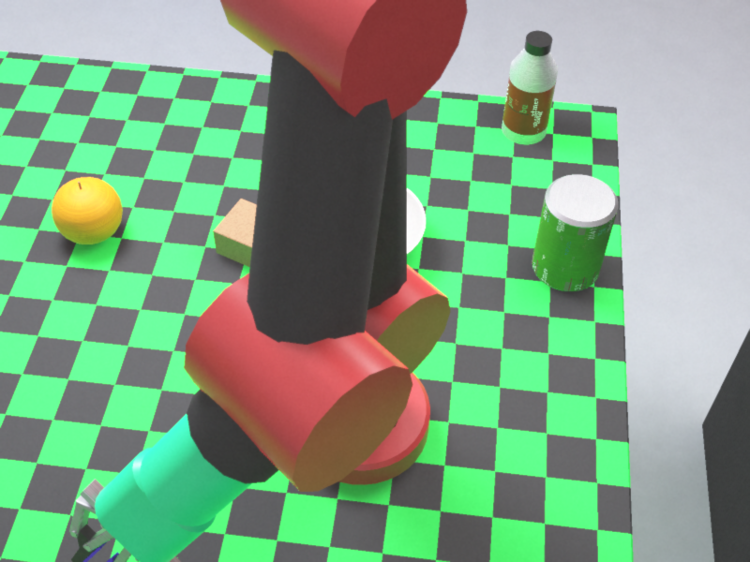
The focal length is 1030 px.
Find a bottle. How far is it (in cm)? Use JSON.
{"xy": [530, 91], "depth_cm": 118.4}
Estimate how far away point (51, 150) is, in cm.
123.2
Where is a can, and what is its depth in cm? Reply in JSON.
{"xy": [574, 232], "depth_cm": 102.8}
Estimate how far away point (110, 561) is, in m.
0.769
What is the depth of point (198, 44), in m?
2.504
